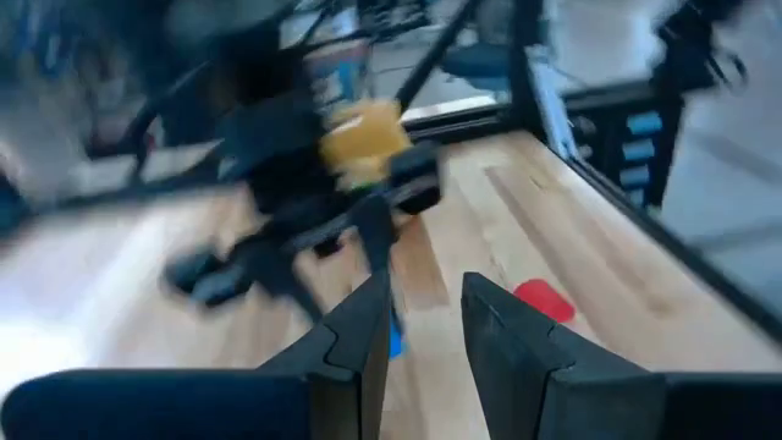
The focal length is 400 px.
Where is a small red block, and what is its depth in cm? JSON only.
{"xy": [535, 292], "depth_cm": 28.1}
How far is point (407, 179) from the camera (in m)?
0.258
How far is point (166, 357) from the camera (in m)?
0.313
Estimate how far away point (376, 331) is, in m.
0.073
